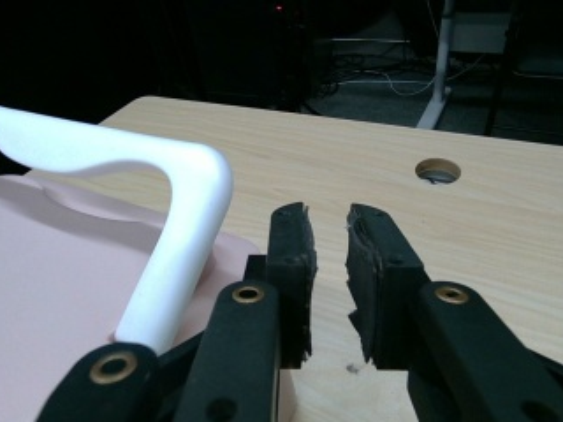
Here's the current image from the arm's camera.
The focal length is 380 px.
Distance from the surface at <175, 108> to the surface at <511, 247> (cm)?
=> The distance is about 54.5 centimetres.
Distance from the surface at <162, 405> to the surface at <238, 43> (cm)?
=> The distance is about 184.1 centimetres.
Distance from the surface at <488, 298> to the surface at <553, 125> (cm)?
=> The distance is about 153.9 centimetres.
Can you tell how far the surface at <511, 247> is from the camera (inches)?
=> Roughly 13.3 inches from the viewpoint.
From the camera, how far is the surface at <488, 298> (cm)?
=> Its depth is about 30.6 centimetres.
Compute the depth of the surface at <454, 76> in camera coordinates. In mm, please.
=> It's about 1817 millimetres away.
